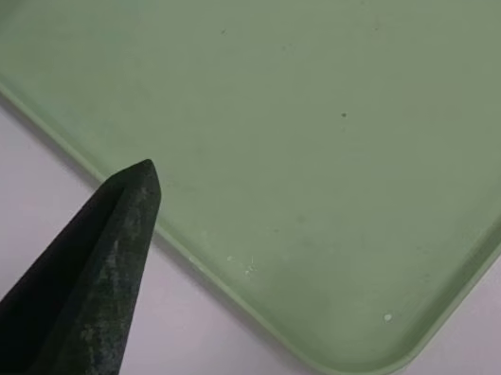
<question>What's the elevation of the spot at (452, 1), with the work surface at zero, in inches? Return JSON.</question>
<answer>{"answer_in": 0.0}</answer>
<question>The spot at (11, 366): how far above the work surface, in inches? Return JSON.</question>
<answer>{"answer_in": 7.2}</answer>
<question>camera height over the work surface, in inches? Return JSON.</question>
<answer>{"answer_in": 10.1}</answer>
